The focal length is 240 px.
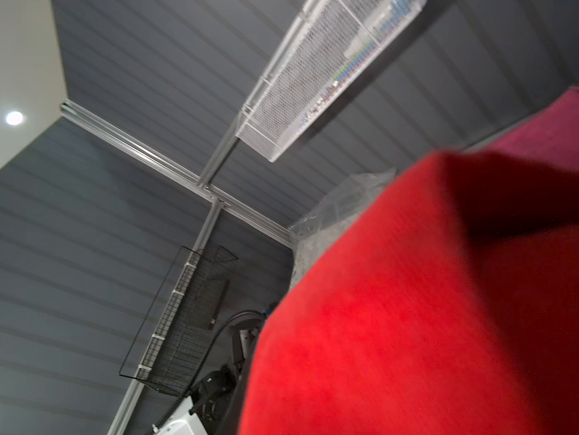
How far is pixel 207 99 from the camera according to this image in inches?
26.02

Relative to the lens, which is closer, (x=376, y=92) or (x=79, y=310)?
(x=376, y=92)

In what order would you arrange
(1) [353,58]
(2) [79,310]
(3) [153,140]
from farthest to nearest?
(3) [153,140]
(2) [79,310]
(1) [353,58]

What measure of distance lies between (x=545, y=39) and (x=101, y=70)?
0.992 m

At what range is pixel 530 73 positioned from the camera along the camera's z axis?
17.15 inches

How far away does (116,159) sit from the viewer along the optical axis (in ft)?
2.692

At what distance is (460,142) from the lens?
56.9cm

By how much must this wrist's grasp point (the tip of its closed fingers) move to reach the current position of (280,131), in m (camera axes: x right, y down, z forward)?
(-0.021, -0.238, 0.470)

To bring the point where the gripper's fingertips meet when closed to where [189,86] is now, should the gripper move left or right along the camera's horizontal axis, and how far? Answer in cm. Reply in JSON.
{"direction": "left", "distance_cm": 26.8}

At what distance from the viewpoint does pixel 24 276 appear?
0.597 meters

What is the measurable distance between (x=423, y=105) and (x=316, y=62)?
0.826 feet

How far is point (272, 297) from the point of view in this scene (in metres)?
0.957

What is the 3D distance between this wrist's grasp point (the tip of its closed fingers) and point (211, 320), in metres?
0.665

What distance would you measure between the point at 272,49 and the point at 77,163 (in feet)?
2.287

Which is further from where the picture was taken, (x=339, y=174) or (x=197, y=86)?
(x=339, y=174)

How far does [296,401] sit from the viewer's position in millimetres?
64

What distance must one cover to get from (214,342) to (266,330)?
805 millimetres

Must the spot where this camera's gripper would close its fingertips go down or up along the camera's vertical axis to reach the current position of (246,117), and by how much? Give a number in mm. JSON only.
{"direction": "up", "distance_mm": 270}

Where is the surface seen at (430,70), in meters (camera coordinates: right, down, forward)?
(0.270, -0.265, 0.471)

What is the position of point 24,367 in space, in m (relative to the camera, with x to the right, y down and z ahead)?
(-0.609, 0.320, 0.546)

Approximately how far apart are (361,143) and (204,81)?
436 mm

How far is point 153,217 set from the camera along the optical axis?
0.825m

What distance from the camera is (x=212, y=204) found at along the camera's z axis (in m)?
0.966

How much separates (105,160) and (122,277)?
1.239 ft

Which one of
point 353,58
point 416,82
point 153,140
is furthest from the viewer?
point 153,140

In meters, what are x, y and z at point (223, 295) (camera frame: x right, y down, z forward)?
(-0.197, 0.217, 0.722)
